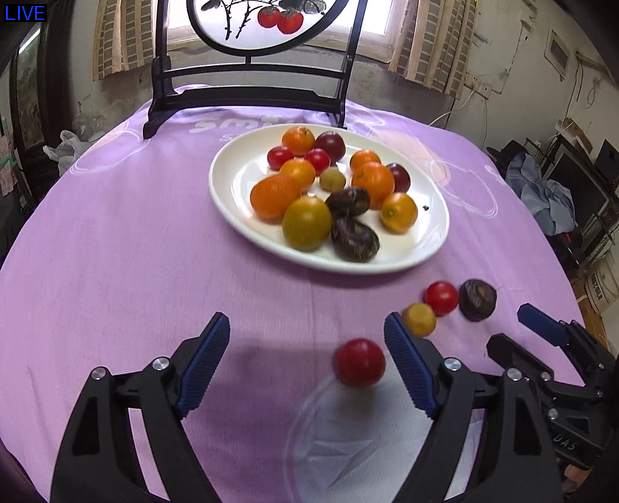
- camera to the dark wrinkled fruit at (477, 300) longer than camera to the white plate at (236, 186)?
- no
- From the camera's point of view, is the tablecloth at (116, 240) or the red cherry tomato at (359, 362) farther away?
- the tablecloth
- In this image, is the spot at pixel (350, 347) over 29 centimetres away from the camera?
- no
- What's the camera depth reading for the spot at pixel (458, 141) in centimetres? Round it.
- 46 centimetres
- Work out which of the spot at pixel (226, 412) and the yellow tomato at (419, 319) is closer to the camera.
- the spot at pixel (226, 412)
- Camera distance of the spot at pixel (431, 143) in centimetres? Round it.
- 40 centimetres
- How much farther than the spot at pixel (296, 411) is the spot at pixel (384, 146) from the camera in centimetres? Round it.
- 18 centimetres
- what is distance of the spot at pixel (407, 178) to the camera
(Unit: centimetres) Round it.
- 25 centimetres
